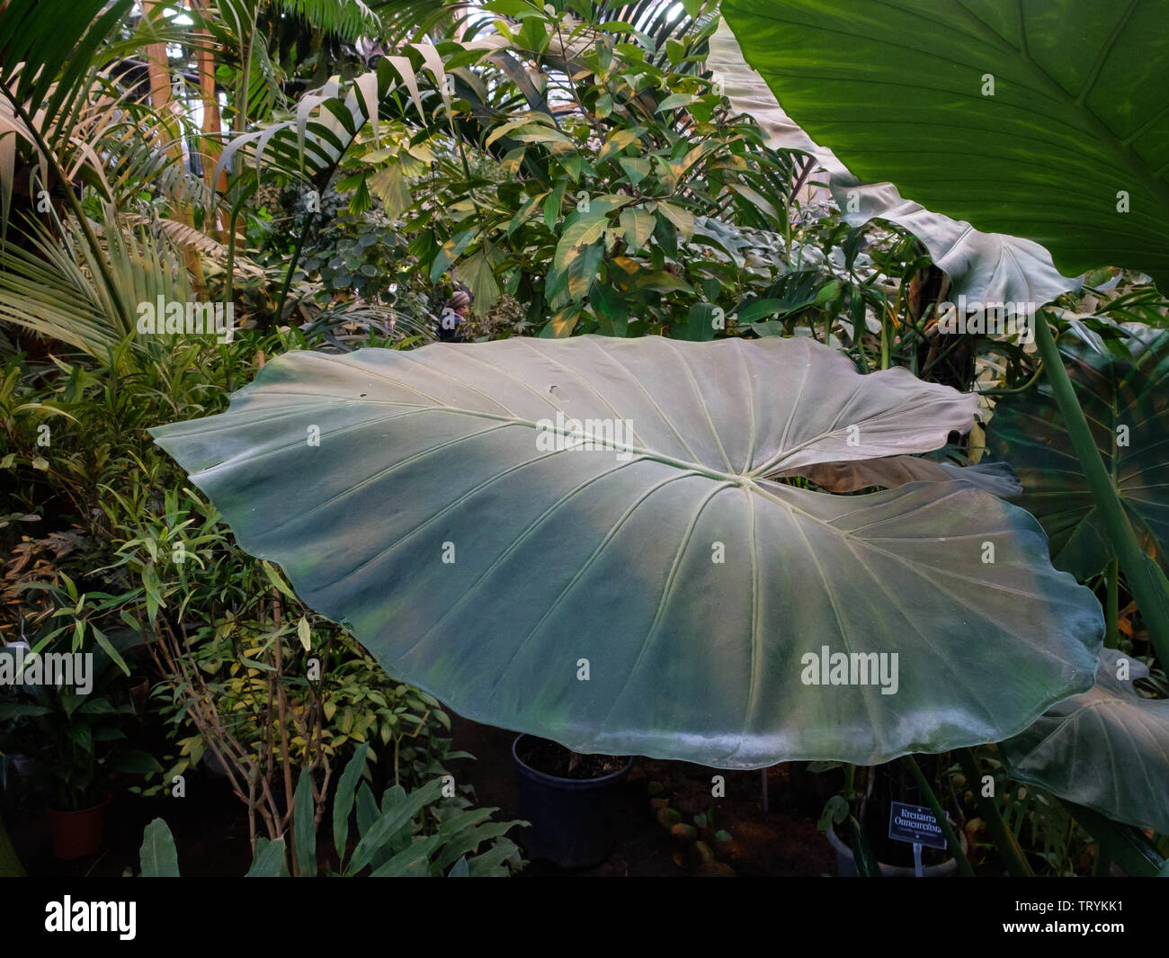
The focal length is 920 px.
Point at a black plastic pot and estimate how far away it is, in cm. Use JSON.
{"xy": [568, 813], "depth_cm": 186.5}
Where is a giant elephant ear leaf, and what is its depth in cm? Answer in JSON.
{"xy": [653, 546], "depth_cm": 78.7}
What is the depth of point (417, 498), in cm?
82.1
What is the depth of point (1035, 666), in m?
0.71
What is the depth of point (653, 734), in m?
0.68
